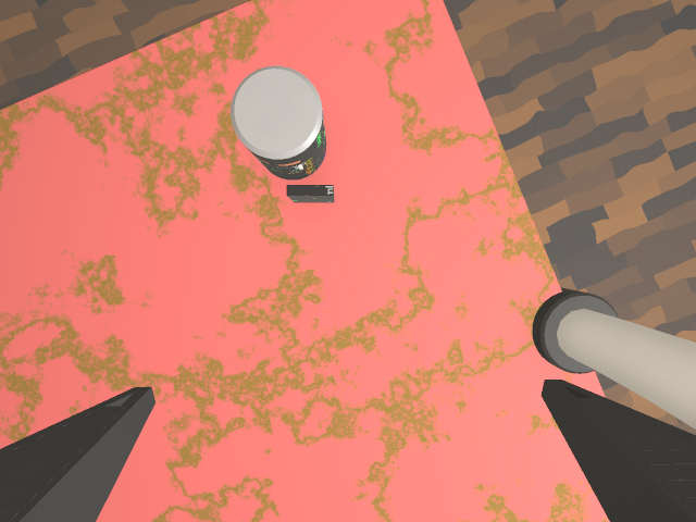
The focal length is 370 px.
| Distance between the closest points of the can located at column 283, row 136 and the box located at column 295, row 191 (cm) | 1.4 |
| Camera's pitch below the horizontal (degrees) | 87 |
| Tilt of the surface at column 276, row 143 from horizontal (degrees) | 0 |
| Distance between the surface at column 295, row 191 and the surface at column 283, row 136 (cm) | 5.8 |
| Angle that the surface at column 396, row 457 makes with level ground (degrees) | 0 |
